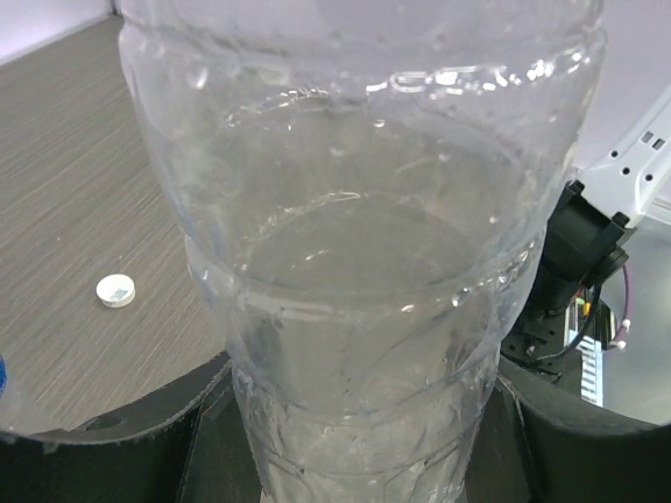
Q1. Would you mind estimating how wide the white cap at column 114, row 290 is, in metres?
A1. 0.032

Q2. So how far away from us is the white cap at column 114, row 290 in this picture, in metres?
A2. 0.419

